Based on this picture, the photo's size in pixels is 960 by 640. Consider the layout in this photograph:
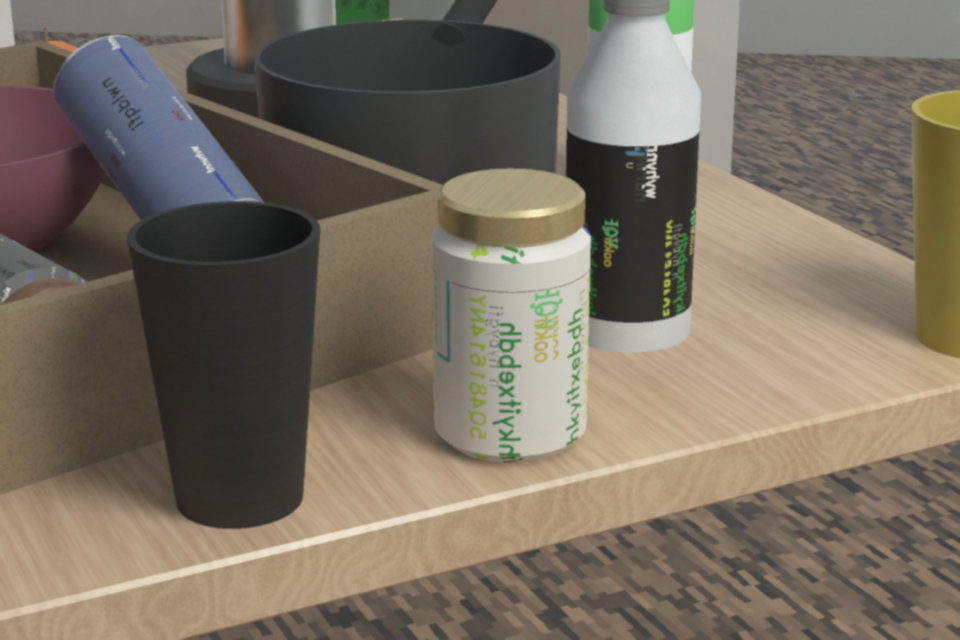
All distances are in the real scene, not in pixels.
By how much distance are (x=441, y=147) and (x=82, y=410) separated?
0.912 feet

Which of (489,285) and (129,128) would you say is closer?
(489,285)

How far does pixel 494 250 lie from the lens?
27.52 inches

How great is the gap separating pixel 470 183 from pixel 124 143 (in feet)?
0.73

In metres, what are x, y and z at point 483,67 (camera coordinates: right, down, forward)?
(0.002, -0.151, 1.066)

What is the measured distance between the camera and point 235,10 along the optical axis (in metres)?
1.18

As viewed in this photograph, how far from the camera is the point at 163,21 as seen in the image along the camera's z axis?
13.915 ft

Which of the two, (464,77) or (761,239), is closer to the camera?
(761,239)

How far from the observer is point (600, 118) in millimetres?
805

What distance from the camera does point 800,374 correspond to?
81.8cm

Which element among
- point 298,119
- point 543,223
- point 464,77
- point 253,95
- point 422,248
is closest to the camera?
point 543,223

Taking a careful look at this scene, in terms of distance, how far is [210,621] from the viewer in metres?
0.67

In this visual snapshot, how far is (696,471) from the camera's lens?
75.2cm

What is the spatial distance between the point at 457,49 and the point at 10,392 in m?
0.45

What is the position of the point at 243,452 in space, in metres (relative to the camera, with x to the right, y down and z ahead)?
(-0.089, 0.050, 0.669)

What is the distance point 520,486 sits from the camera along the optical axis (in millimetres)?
716

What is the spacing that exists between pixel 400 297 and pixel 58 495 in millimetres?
191
